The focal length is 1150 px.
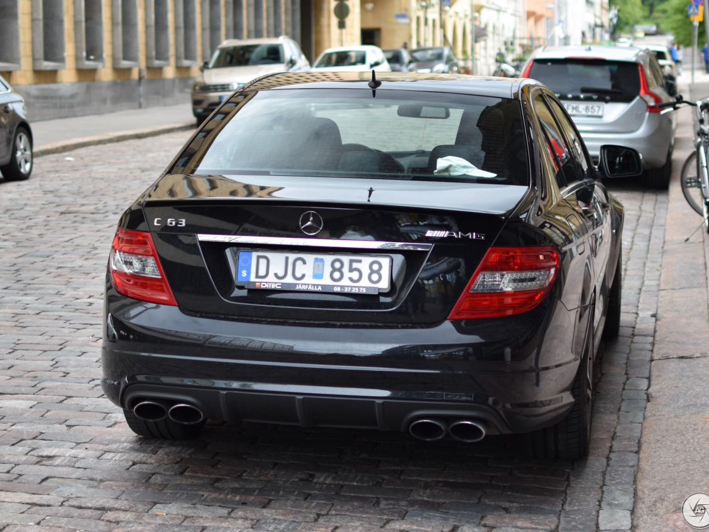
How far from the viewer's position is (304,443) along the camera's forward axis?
4614mm

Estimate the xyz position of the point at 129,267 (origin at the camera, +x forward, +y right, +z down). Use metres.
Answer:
(4.00, -0.78, 0.01)

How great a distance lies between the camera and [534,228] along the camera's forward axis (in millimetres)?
3741

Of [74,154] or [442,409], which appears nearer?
[442,409]

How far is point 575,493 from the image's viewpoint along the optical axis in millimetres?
4020

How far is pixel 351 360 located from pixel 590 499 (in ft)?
3.32

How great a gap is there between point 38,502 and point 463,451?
1626mm

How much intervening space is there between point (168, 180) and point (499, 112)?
128cm

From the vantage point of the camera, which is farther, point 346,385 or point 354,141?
point 354,141

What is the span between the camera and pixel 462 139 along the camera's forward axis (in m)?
4.27

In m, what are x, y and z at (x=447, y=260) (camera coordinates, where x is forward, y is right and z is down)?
(3.64, 0.30, -0.02)

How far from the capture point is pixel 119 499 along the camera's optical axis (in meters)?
4.00

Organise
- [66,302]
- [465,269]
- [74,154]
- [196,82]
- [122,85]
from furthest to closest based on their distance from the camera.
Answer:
[122,85], [196,82], [74,154], [66,302], [465,269]

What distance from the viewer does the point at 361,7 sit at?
67864 mm

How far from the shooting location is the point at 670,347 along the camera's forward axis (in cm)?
601

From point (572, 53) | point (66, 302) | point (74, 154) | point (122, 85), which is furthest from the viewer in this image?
point (122, 85)

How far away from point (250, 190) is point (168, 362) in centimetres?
64

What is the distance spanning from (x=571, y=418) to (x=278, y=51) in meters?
25.3

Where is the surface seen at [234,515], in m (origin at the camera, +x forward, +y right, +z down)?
(3.85, -0.40, 0.84)

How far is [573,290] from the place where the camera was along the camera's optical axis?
3.98 meters

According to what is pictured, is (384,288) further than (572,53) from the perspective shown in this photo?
No

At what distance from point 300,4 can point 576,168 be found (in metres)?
47.5

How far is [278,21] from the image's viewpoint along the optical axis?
4714cm
